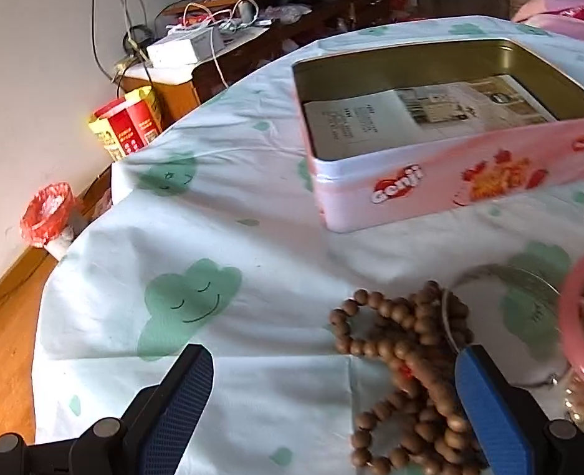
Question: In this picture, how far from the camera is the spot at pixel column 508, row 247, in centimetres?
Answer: The spot at pixel column 508, row 247 sits about 17.7 cm away.

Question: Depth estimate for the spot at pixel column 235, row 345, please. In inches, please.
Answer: About 6.4 in from the camera.

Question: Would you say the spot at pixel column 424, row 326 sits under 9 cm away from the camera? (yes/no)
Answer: no

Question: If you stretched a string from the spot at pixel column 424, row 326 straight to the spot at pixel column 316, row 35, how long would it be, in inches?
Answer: Around 67.8 in, point to point.

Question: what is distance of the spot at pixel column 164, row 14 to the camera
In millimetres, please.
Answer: It's roughly 1319 mm from the lens.

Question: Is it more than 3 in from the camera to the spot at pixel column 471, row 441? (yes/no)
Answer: yes

